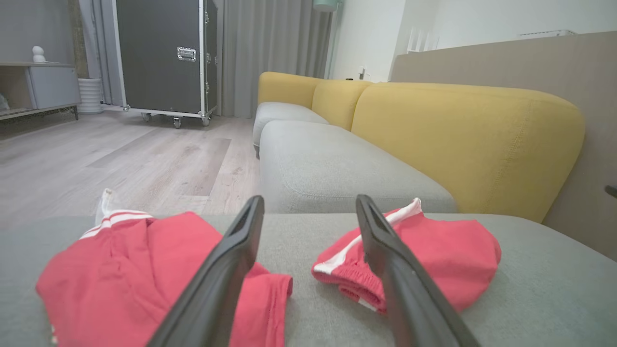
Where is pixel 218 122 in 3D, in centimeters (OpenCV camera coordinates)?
(-108.0, -74.3, 280.8)

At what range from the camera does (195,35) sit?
2018 mm

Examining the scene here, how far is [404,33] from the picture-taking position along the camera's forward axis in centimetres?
167.8

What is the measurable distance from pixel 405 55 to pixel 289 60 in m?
2.027

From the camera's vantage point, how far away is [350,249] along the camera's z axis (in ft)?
0.841

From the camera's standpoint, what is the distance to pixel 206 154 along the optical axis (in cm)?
170.9

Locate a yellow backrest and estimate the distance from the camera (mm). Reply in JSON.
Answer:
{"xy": [462, 140], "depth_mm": 769}

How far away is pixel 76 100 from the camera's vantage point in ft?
6.630

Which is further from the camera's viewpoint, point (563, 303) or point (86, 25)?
point (86, 25)

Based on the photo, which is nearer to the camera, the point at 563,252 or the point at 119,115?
the point at 563,252

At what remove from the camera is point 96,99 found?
235.0 cm

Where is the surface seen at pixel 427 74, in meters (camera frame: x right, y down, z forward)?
(0.716, -0.666, 1.408)

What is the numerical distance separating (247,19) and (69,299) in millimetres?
3593

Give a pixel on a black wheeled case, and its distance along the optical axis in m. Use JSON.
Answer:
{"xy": [164, 58], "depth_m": 2.028}

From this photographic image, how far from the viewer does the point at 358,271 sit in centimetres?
22.3

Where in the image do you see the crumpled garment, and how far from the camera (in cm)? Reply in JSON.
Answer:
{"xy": [121, 270], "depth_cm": 18.9}

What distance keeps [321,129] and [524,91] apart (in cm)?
83.7

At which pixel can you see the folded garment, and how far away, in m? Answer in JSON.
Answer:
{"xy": [434, 256], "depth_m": 0.267}

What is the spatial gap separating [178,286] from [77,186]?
1.325 metres

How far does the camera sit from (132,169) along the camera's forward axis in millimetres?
1328

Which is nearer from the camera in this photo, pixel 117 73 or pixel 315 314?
pixel 315 314
